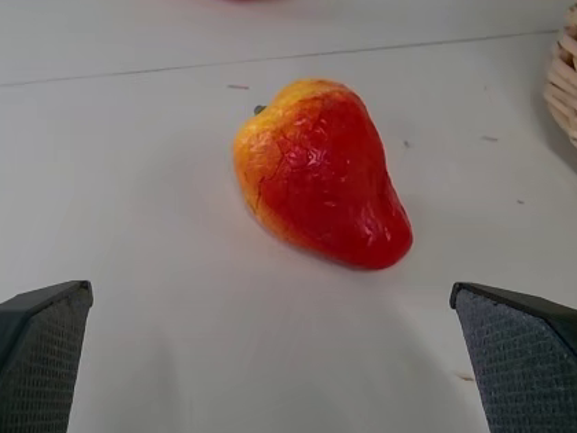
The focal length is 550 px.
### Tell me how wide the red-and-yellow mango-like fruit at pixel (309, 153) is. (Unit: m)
0.050 metres

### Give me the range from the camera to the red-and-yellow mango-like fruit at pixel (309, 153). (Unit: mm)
179 millimetres

